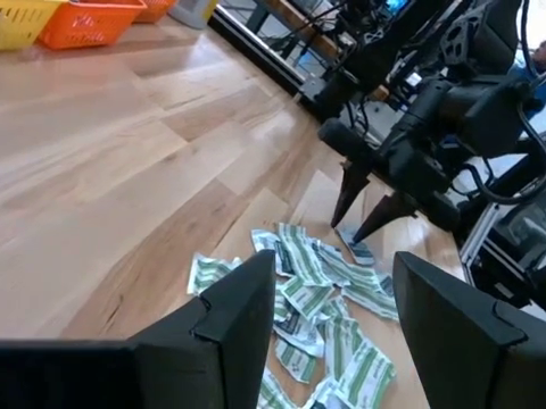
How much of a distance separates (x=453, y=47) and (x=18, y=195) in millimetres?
420

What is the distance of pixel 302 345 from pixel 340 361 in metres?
0.041

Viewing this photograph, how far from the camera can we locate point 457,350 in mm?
66

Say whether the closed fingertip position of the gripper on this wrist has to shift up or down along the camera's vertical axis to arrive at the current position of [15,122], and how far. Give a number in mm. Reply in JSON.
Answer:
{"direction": "up", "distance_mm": 79}

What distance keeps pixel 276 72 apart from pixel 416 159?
1.407 feet

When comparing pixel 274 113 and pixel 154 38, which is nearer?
pixel 154 38

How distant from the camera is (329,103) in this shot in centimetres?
70.0

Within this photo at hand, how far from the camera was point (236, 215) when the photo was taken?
0.351m

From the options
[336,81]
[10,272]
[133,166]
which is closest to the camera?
[10,272]

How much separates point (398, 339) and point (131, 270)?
0.875 feet

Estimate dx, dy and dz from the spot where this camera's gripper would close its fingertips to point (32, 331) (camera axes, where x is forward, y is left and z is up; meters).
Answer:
(0.081, 0.137, -0.043)

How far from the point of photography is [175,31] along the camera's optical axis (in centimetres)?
58.7

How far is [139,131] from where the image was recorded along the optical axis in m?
0.354

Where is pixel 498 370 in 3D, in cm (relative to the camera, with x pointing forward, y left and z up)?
(5.5, -3.5, -2.6)

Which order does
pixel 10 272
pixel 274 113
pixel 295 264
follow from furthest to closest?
pixel 274 113 > pixel 295 264 > pixel 10 272

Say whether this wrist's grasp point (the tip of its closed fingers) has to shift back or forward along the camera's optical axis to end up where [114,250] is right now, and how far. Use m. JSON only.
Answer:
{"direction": "forward", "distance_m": 0.140}

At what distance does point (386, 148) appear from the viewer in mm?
417

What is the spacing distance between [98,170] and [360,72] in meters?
0.515

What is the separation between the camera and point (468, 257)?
665mm

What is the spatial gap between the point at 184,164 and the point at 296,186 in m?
0.155

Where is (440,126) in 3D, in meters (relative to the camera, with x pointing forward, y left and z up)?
(0.370, -0.174, 0.081)

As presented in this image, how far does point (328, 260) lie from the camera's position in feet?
1.227

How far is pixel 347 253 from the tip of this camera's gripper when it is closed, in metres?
0.325

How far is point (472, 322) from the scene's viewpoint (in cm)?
6.2

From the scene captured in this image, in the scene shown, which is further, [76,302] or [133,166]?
[133,166]

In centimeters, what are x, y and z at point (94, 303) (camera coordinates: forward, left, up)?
(21.6, 10.1, -5.7)

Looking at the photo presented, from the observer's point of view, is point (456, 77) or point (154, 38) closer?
point (456, 77)
